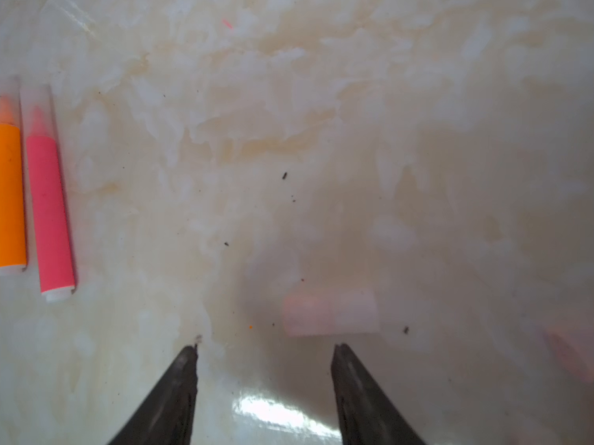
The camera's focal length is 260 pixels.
If the left and right halves of the photo were swapped, would the orange pen near column 7, row 190 end up in the left half?
A) no
B) yes
A) no

If the image is read out row by row starting from the top, is the translucent pen cap near column 35, row 95 reached after the pink pen near column 49, row 210?
A) yes
B) no
B) no

